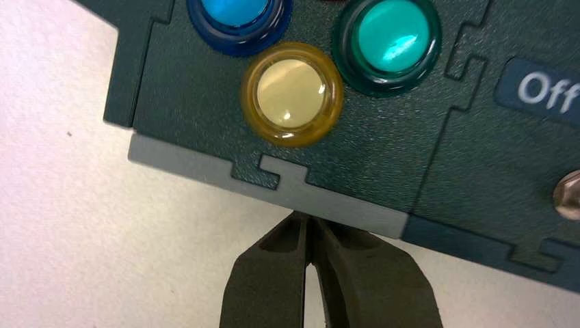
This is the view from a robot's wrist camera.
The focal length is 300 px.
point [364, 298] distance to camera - 7 centimetres
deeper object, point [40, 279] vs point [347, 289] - Point [40, 279]
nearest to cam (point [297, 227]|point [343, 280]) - Point [343, 280]
